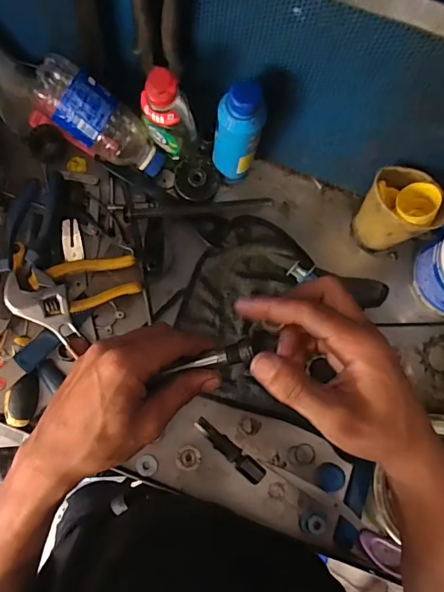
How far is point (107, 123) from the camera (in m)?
0.496
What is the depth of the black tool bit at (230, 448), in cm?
51.4
